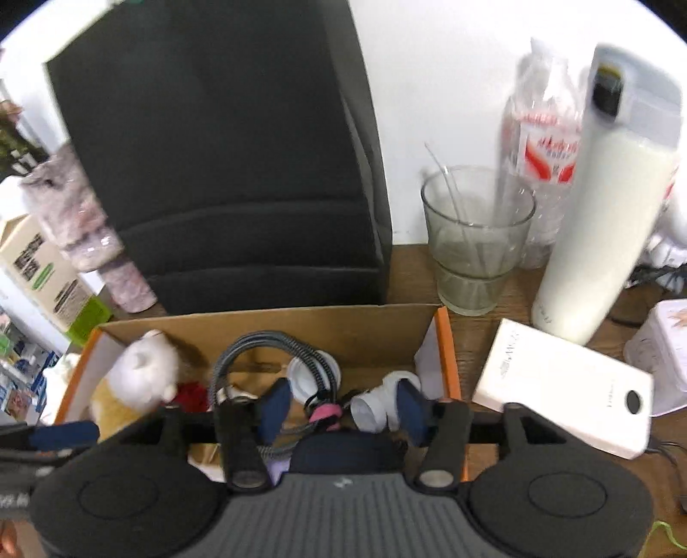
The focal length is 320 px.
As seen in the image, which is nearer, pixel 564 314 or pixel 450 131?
pixel 564 314

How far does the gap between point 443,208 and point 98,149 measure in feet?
0.960

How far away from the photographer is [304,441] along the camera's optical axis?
0.602ft

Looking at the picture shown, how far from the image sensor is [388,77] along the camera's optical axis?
0.709ft

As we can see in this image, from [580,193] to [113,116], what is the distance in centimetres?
32.5

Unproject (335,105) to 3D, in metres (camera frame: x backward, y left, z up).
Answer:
(-0.146, 0.006, 0.108)

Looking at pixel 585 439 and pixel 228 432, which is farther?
pixel 585 439

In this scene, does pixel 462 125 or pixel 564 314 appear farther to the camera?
pixel 462 125

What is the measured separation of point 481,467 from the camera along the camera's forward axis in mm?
182

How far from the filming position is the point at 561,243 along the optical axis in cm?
17.8

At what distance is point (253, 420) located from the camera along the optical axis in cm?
8.6

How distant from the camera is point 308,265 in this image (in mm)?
248

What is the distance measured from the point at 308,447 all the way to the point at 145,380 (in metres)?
0.138

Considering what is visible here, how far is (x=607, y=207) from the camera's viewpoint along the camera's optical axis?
0.128 m

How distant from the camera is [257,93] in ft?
0.480

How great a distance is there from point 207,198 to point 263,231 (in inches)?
2.03

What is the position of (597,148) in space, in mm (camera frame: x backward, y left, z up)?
(-113, -133, 85)

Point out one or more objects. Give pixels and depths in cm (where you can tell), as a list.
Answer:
- cable (266, 343)
- glass (477, 240)
- white flask (601, 206): 13.1 cm
- water bottle (541, 150)
- flat white box (563, 394): 17.9 cm
